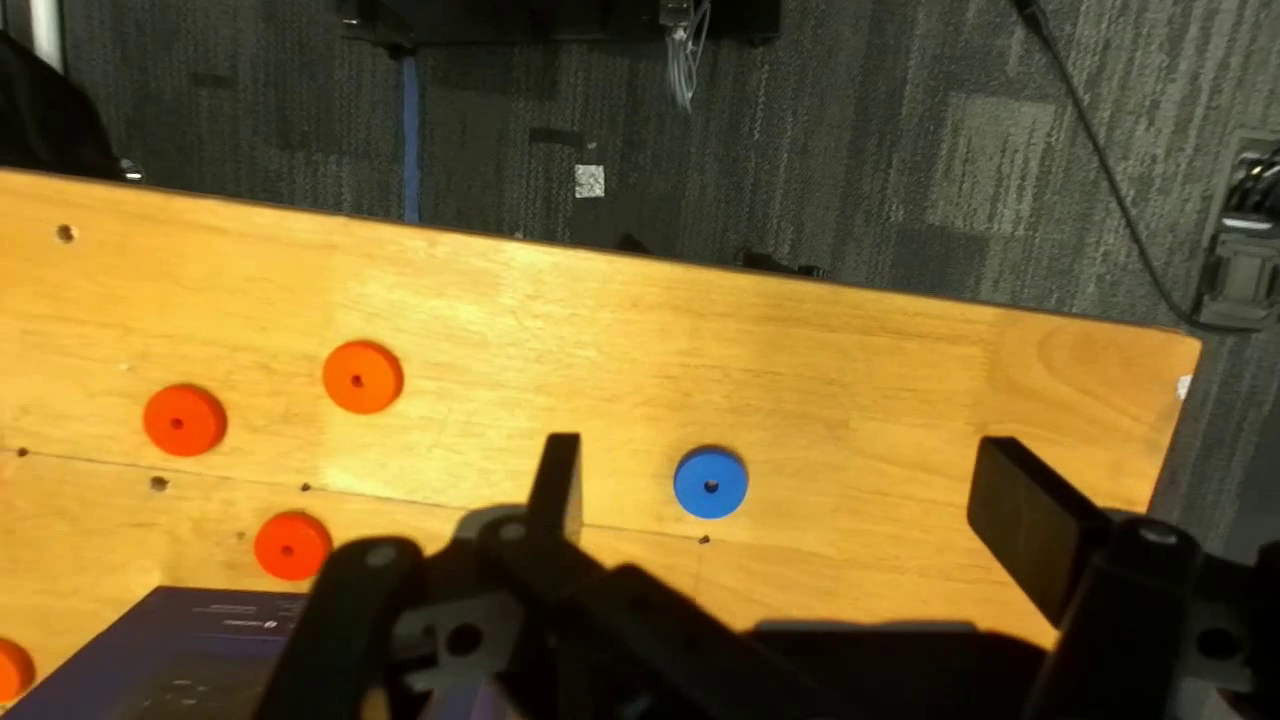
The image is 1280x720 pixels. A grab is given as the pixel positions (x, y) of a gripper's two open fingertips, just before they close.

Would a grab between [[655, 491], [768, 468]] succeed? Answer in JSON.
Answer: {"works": true}

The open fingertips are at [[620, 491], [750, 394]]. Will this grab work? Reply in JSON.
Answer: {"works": false, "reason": "slips"}

